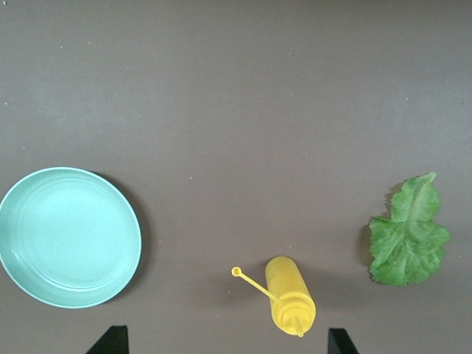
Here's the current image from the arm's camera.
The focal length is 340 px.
To centre the leaf, which direction would be productive to pan, left or right?
(A) left (B) right
Answer: (B) right
Suppose two copies of the leaf slid sideways at the same speed in opposite directions. Which way, right or left, is the one that exits the photo last going?
(A) left (B) right
Answer: (A) left
Which border of the frame, right or left, lies furthest from the mint-green plate located at <68, 239>?
(A) left (B) right
Answer: (B) right
If you covered the half of the photo that doesn't show the mint-green plate located at <68, 239>, which half would stay visible, right or left?
(A) left (B) right
Answer: (A) left
